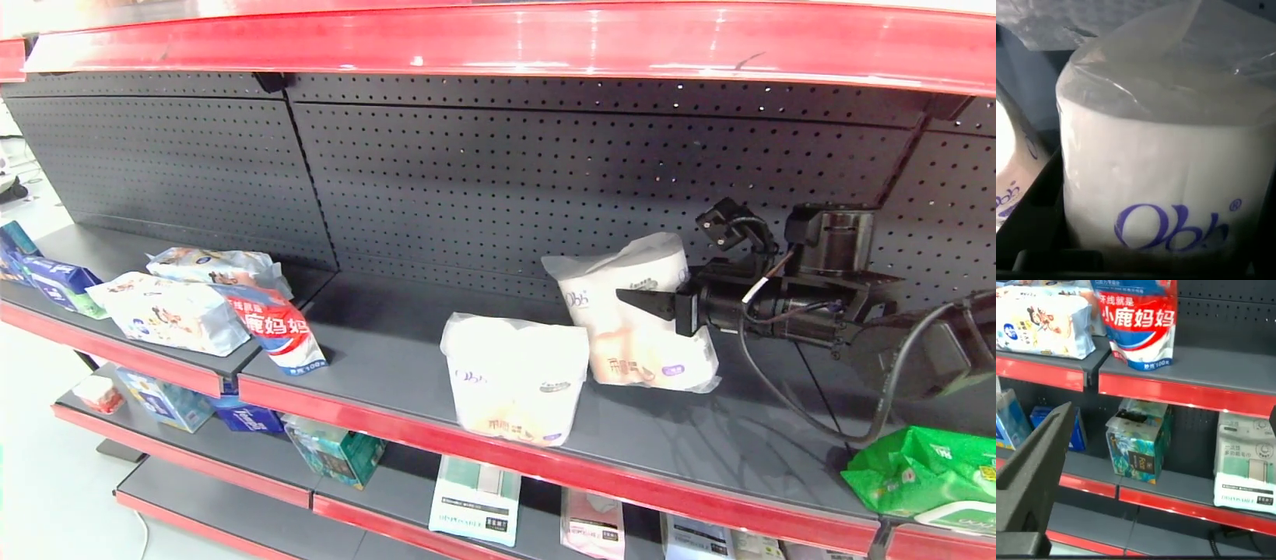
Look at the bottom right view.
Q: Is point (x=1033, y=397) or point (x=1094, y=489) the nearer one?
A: point (x=1094, y=489)
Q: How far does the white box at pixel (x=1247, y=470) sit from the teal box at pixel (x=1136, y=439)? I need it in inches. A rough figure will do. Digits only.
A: 13
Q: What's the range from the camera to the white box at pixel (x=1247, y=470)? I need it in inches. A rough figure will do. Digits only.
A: 27
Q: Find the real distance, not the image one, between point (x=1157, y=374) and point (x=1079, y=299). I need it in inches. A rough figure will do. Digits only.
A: 8
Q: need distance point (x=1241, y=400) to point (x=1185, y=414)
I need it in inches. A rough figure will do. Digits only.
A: 16
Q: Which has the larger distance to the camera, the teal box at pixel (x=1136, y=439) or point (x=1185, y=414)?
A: point (x=1185, y=414)
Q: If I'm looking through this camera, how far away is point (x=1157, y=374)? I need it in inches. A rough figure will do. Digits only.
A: 19
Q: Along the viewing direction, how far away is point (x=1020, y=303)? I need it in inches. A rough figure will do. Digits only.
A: 19
